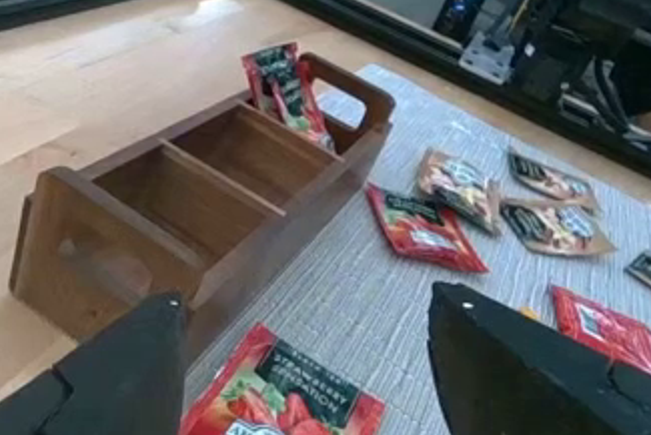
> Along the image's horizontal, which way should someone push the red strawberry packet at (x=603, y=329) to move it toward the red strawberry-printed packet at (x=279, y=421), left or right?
left
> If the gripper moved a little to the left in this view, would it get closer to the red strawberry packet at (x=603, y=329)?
no
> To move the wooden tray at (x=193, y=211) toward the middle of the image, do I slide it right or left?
right
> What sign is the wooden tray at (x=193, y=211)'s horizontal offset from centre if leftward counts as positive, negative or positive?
positive
